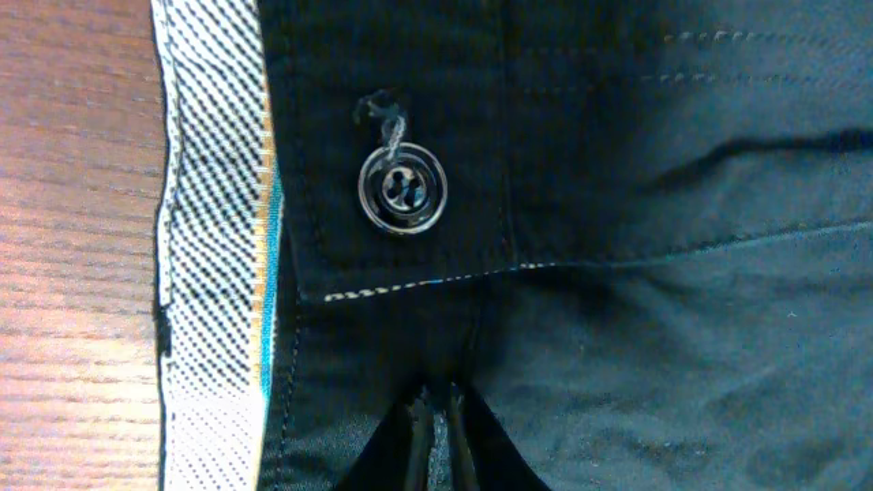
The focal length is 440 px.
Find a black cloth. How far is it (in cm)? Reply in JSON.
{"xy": [644, 128], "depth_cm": 9.6}
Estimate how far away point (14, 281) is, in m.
0.08
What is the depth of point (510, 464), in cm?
6.1
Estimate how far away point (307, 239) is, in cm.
8.7
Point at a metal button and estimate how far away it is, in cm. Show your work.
Pixel: (401, 182)
Endpoints: (403, 142), (403, 235)
Span in pixels = 235 - 142 = 93 px
Real span ≈ 1.8 cm
Depth = focal length × real span / span in pixels = 440 × 1.8 / 93 = 8.5 cm
